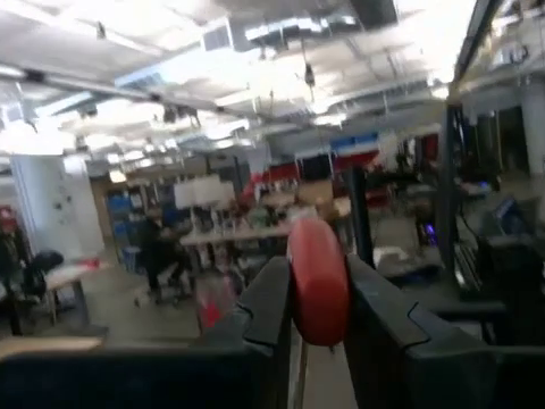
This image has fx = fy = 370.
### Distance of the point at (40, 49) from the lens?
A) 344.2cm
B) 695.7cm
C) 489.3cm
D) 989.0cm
A) 344.2cm

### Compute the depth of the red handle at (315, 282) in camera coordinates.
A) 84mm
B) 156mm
A) 84mm

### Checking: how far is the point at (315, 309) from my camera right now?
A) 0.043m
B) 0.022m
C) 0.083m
C) 0.083m

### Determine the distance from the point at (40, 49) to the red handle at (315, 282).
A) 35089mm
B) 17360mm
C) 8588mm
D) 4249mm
D) 4249mm

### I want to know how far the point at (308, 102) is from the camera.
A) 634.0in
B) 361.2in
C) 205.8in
C) 205.8in

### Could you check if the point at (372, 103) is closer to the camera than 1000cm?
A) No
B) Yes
B) Yes

